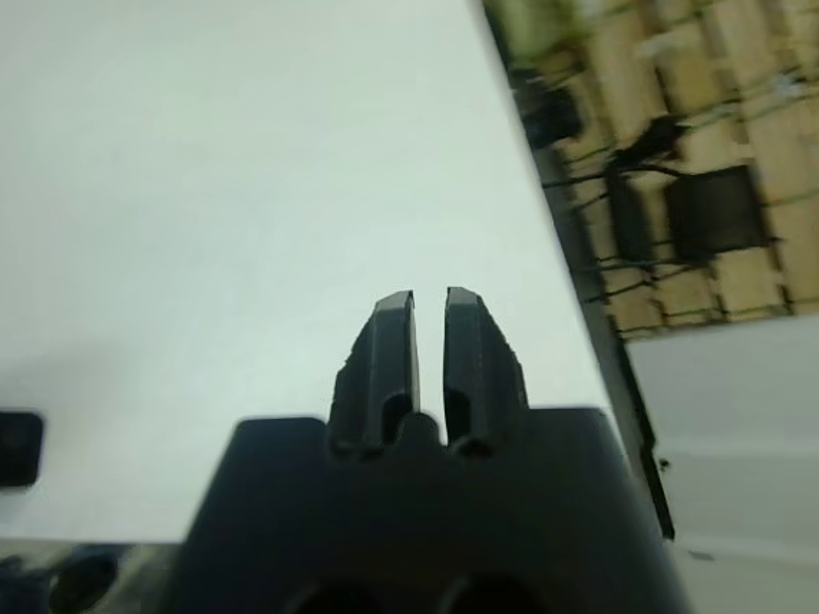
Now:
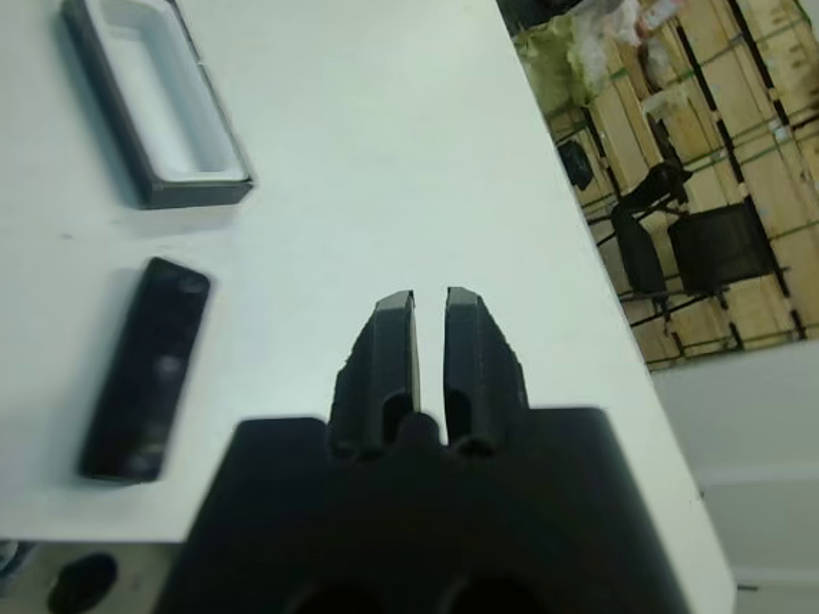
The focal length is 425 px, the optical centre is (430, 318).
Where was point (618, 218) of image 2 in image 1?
[613, 176]
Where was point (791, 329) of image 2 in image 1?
[779, 303]
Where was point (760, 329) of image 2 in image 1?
[748, 302]
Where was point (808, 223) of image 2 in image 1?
[810, 191]
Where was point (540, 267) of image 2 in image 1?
[464, 279]
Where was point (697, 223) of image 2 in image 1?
[695, 185]
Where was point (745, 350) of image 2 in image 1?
[730, 323]
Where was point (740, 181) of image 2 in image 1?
[745, 140]
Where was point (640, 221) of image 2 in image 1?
[630, 182]
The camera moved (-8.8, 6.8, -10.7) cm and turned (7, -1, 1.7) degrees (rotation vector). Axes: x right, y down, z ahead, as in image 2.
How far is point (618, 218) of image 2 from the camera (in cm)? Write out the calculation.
Match in image 1: (613, 176)
Lens distortion: small
With the camera's turn undone = (613, 176) rotated by (-7, 1, -1.7) degrees = (612, 226)
Disparity in y = 226 - 218 = 8 px, too small to triangulate
Estimated depth ~ 216.6 cm
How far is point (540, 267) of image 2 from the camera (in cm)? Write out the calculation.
Match in image 1: (464, 279)
Lens distortion: small
With the camera's turn undone = (464, 279) rotated by (-7, 1, -1.7) degrees = (471, 330)
Disparity in x = 471 - 540 = -69 px
Pixels from centre = 471 - 430 = 41 px
Depth = (focal length * move right - pixels from centre * move ahead) / disparity = (425 * (-8.8) - 41 * (-10.7)) / (-69) = (-3740 - (-438.7)) / (-69) = -3301.3 / (-69) = 47.8 cm
